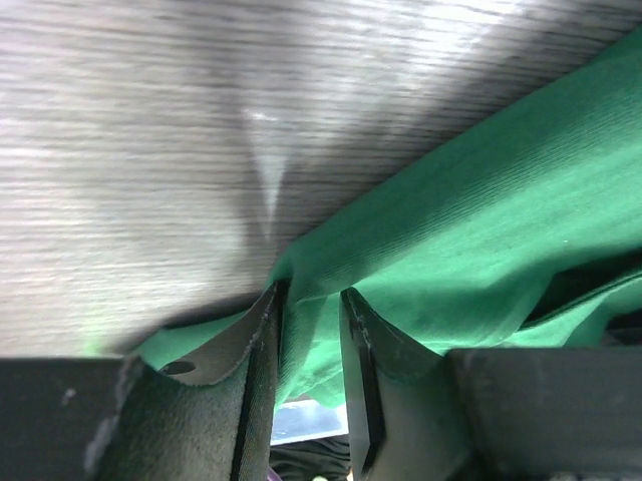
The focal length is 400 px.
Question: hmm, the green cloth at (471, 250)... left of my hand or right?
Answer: Right.

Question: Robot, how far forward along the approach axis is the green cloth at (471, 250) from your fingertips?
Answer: 1.7cm.

